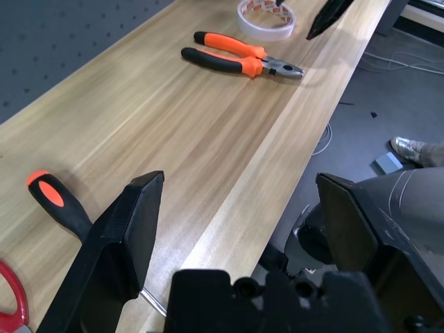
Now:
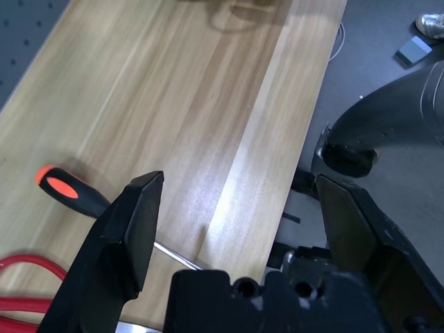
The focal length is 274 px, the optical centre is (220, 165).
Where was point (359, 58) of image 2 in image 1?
[341, 158]
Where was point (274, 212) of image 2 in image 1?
[246, 266]
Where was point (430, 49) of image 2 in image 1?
[401, 166]
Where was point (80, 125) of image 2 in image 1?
[86, 144]
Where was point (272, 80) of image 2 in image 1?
[267, 149]
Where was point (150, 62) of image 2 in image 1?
[165, 108]
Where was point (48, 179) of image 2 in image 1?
[40, 182]
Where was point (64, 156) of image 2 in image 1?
[60, 167]
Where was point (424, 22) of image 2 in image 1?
[398, 143]
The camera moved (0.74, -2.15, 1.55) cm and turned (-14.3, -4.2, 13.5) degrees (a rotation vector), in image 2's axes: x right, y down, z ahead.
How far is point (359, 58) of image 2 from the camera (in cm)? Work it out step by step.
In image 1: (341, 158)
Lens distortion: small
With the camera's turn undone = (341, 158) rotated by (14.3, 4.2, -13.5) degrees = (359, 53)
Shift in y = 53 - 58 = -5 px, too small to triangulate
Depth by eye ≈ 91.8 cm
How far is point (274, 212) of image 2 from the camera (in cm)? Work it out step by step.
In image 1: (246, 266)
Lens distortion: small
With the camera's turn undone = (246, 266) rotated by (14.3, 4.2, -13.5) degrees = (279, 184)
Shift in y = 184 - 212 = -28 px
Pixels from centre = 184 - 165 = 19 px
Depth = (focal length · move down - pixels from centre · move ahead) / shift = (274 · (-2.15) - 19 · 1.55) / (-28) = (-589.1 - 29.45) / (-28) = -618.55 / (-28) = 22.1 cm
